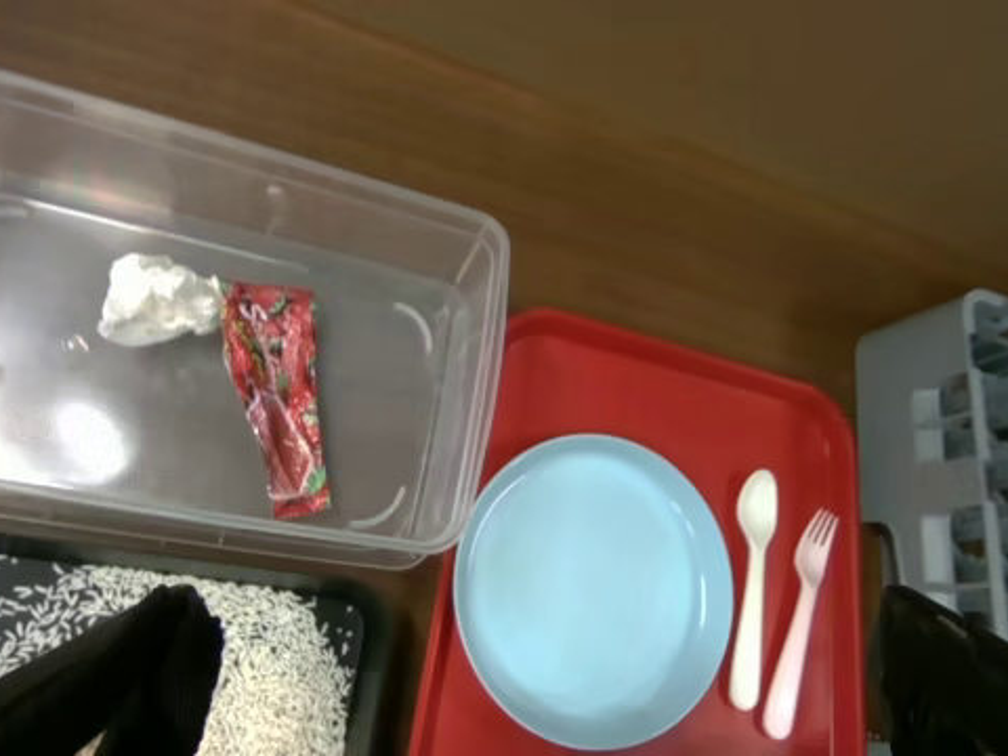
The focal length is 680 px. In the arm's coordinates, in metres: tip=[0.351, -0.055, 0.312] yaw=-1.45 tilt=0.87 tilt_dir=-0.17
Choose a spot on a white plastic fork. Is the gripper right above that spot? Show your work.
White plastic fork: at (817, 538)
Going straight down, the gripper lands at: (355, 632)
Offset right in the picture: about 0.316 m
Offset up in the picture: about 0.068 m
Picture right, in the arm's axes = (cos(yaw), sin(yaw)) = (cos(-1.45), sin(-1.45)) = (0.121, -0.993)
Picture up, in the arm's axes = (-sin(yaw), cos(yaw)) = (0.993, 0.121)
Move = offset right * picture right + offset up * picture up = 0.316 * (0.121, -0.993) + 0.068 * (0.993, 0.121) = (0.106, -0.306) m
Goal = tip + move = (0.351, -0.055) + (0.106, -0.306) = (0.457, -0.361) m
Length of the move = sqrt(0.106^2 + (-0.306)^2) = 0.324 m
Lined up (within 0.02 m)? 0.324 >= 0.02, so no
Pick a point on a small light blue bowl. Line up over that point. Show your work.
Small light blue bowl: at (593, 565)
Going straight down, the gripper lands at: (355, 632)
Offset right in the picture: about 0.142 m
Offset up in the picture: about 0.042 m
Picture right, in the arm's axes = (cos(yaw), sin(yaw)) = (cos(-1.45), sin(-1.45)) = (0.121, -0.993)
Picture up, in the arm's axes = (-sin(yaw), cos(yaw)) = (0.993, 0.121)
Move = offset right * picture right + offset up * picture up = 0.142 * (0.121, -0.993) + 0.042 * (0.993, 0.121) = (0.059, -0.136) m
Goal = tip + move = (0.351, -0.055) + (0.059, -0.136) = (0.410, -0.191) m
Length of the move = sqrt(0.059^2 + (-0.136)^2) = 0.148 m
Already lined up (within 0.02 m)? 0.148 >= 0.02, so no
